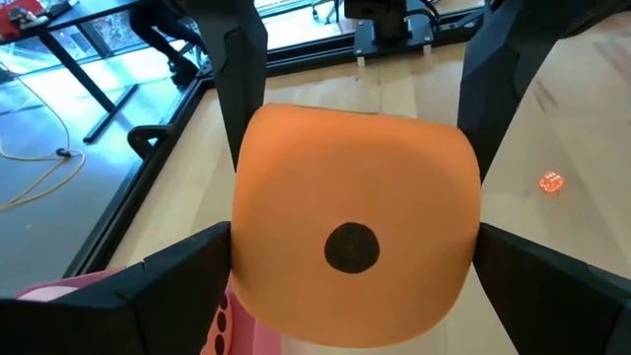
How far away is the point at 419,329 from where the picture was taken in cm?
10.8

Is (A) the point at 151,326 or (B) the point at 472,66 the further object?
(B) the point at 472,66

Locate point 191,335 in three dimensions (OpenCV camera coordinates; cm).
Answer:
(-3.2, 3.9, 8.1)

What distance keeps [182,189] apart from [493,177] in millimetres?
416

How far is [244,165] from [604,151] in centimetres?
41.9

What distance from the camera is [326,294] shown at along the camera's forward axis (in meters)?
0.102

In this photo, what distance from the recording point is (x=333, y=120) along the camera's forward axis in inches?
3.74

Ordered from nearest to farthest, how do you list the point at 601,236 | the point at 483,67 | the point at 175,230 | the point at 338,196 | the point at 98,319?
1. the point at 98,319
2. the point at 338,196
3. the point at 483,67
4. the point at 601,236
5. the point at 175,230

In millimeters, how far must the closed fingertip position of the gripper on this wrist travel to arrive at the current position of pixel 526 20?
112

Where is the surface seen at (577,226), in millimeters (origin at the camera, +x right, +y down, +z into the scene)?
(247, 43, 301)

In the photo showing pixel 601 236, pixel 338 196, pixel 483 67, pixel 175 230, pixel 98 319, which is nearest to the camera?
pixel 98 319

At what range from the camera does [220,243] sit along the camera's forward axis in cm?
9.5

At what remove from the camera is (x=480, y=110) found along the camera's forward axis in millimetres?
145

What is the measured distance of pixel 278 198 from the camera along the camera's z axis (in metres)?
0.095

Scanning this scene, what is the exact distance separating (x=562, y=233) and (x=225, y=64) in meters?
0.335

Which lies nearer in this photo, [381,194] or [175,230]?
[381,194]

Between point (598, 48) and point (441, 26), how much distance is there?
0.734 ft

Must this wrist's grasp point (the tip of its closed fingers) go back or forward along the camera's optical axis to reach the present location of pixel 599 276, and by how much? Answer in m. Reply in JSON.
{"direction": "back", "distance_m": 0.041}

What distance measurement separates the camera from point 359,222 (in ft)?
0.316

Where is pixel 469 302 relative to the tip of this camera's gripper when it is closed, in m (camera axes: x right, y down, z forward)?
(0.124, 0.088, 0.171)

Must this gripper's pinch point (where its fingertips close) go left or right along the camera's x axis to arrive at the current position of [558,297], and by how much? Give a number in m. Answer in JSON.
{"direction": "right", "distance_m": 0.044}

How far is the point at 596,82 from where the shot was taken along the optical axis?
0.415m

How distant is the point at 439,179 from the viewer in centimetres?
9.5

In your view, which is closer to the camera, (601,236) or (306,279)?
(306,279)

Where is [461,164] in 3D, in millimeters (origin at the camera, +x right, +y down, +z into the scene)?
(43, -5, 95)

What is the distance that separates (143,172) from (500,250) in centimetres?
51.7

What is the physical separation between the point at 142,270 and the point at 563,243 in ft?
1.148
